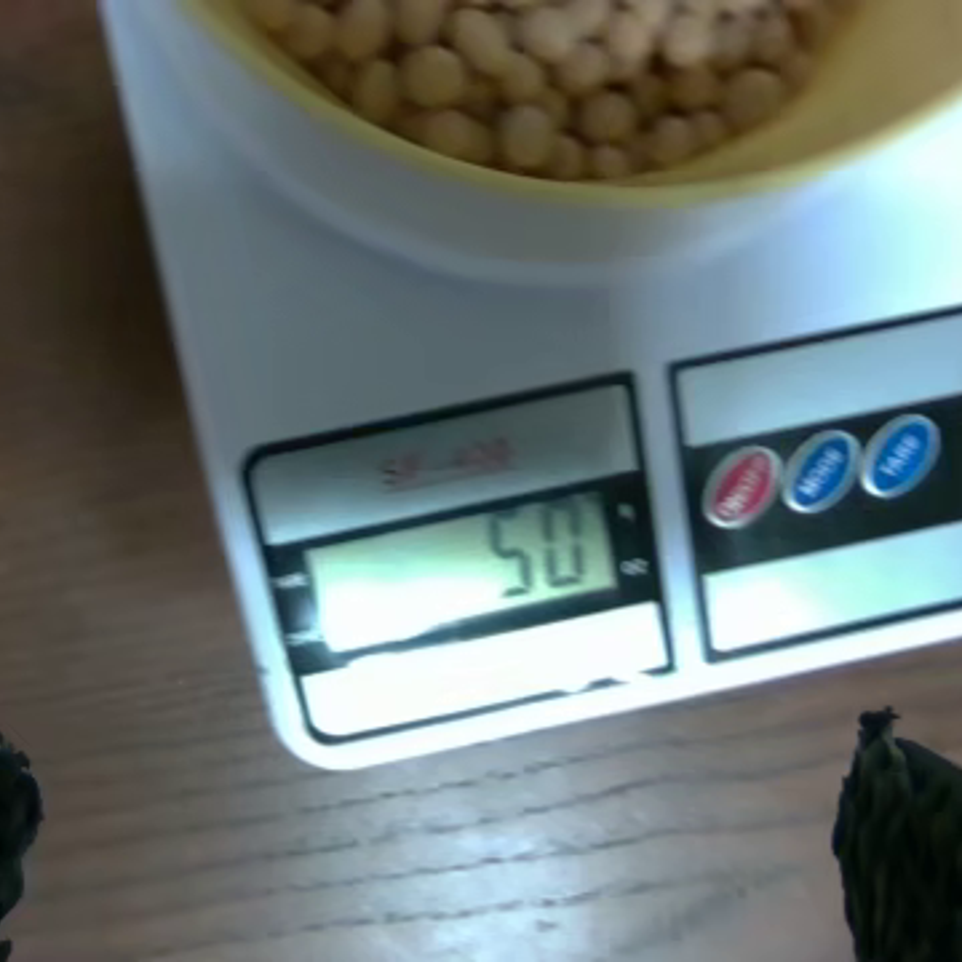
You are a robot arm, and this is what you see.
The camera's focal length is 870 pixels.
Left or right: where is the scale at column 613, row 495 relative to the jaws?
From what I can see, right.
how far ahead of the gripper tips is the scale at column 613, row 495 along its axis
Around 65 millimetres forward.
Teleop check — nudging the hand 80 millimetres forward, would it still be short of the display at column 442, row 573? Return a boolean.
False
